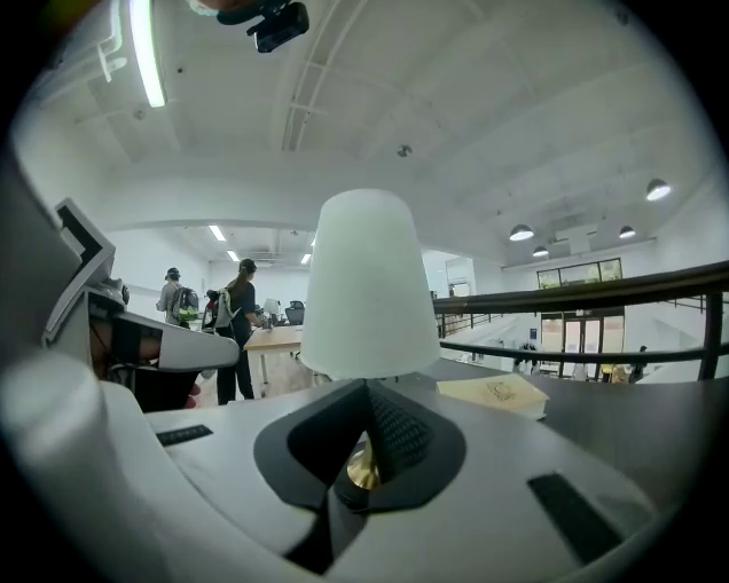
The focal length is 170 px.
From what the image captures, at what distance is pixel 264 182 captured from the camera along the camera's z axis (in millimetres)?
1899

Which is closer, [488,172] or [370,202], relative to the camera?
[370,202]

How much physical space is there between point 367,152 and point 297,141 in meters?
1.144

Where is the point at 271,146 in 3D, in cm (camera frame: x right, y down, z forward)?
(-136.3, -211.2, 188.4)

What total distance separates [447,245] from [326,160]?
278.3 centimetres

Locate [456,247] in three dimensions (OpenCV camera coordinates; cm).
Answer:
(202.5, -95.6, 346.6)

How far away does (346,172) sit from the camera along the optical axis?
2431 mm

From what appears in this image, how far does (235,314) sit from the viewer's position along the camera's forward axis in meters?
1.403

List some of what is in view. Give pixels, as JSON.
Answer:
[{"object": "shade", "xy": [368, 285]}]

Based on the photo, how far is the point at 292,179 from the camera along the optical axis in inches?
81.71

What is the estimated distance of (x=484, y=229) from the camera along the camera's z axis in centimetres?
410.3

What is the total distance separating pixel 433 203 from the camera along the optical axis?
3.206 meters

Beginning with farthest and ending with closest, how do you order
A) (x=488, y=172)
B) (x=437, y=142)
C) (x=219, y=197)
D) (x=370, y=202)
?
(x=488, y=172) → (x=437, y=142) → (x=219, y=197) → (x=370, y=202)

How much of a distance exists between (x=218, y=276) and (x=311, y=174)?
16.017 feet

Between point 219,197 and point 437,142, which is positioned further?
point 437,142

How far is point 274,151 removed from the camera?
76.57 inches

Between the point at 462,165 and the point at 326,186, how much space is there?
2.569m

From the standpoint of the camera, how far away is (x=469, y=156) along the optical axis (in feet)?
7.623
